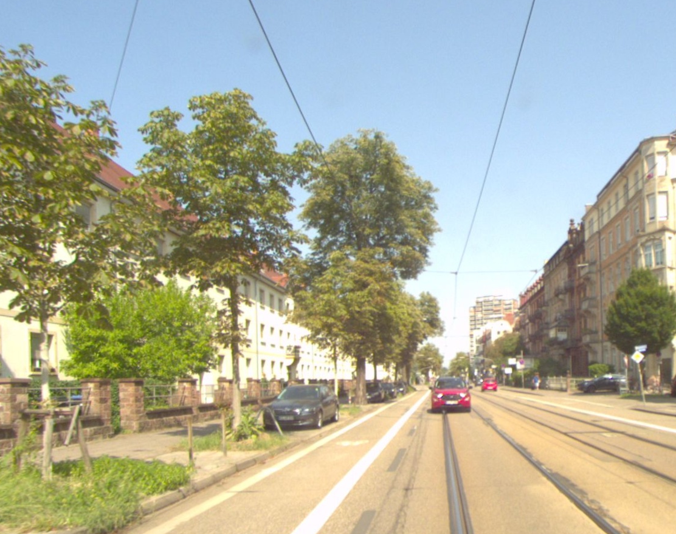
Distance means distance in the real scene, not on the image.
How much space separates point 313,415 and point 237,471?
786cm

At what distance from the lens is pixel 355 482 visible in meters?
8.59

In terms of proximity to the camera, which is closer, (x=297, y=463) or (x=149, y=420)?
(x=297, y=463)

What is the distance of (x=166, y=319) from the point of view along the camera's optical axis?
24.5 m

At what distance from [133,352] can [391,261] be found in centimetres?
1466

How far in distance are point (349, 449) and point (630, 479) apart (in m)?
7.43

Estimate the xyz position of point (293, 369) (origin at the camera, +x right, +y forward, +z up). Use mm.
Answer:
(-4073, 56125, -10300)

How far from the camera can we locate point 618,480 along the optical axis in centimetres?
713

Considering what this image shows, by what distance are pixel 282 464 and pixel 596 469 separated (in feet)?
21.1

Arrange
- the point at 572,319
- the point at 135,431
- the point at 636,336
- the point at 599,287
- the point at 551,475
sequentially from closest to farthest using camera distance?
the point at 551,475 → the point at 135,431 → the point at 636,336 → the point at 599,287 → the point at 572,319

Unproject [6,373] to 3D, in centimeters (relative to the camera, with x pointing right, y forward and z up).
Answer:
(-1099, 2103, -383)

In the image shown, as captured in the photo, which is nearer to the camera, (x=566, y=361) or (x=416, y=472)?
(x=416, y=472)

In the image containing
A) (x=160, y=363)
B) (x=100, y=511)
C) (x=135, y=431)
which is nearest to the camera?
(x=100, y=511)

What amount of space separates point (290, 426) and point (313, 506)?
34.9 ft

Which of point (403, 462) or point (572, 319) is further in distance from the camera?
point (572, 319)

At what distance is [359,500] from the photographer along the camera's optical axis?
7257 millimetres

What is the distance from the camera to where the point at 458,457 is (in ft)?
34.9

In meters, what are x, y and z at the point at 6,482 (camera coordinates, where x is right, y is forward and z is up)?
(-3.68, 6.74, -2.49)

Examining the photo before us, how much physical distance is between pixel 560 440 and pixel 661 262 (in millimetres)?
35181

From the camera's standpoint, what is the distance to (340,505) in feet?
23.3

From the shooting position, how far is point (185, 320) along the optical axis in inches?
973

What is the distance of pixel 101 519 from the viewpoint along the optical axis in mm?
6040

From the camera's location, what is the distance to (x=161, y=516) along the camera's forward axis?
7.29 metres
